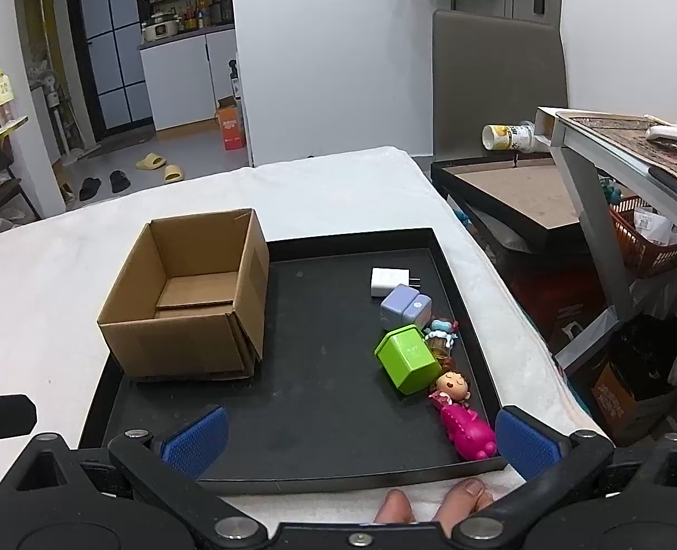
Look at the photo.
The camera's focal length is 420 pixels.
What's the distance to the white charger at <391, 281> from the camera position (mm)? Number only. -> 515
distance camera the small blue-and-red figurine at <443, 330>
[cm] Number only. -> 44.4
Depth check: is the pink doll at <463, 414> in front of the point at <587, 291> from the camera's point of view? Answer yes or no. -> yes
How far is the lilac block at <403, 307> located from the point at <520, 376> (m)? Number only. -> 0.146
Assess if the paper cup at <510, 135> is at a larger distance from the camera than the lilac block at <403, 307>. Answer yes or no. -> yes
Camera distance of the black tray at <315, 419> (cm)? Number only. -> 39.2
